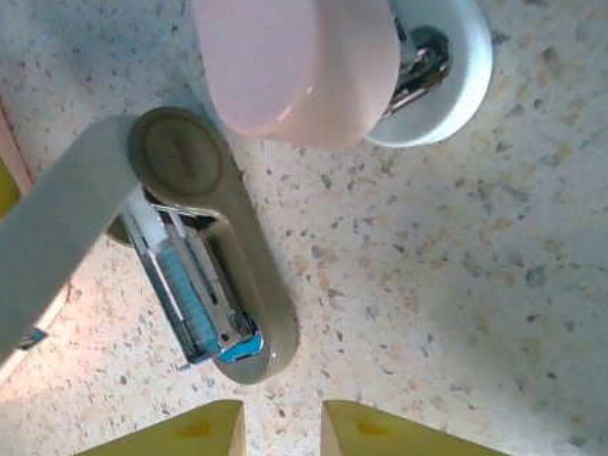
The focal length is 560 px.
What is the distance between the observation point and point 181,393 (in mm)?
166

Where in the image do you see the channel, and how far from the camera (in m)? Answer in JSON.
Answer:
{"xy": [190, 287], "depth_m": 0.125}

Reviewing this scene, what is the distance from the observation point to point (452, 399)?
10.5 cm

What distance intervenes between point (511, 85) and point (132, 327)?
0.449 feet

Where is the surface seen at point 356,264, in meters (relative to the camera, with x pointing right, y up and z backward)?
(0.010, -0.007, -0.115)

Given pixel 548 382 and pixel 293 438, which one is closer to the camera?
pixel 548 382

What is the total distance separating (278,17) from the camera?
2.65 inches

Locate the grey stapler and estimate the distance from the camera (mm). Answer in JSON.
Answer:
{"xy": [224, 301], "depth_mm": 125}

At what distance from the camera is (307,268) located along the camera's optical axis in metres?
0.124

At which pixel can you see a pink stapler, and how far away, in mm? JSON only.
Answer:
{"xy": [273, 0], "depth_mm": 68}

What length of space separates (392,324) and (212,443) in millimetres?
49

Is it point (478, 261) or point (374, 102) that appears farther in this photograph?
point (478, 261)

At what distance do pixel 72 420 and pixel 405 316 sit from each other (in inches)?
6.82

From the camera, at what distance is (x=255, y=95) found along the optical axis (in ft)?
0.232

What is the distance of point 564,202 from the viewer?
8.7 centimetres

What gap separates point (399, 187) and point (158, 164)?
52 millimetres

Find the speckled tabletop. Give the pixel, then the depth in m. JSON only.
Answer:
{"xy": [559, 228], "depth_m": 0.088}

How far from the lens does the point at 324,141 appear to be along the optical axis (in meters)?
0.074

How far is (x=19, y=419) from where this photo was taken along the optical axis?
267mm

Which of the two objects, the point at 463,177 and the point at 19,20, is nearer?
the point at 463,177

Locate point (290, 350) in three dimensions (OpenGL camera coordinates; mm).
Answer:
(-3, -28, -129)
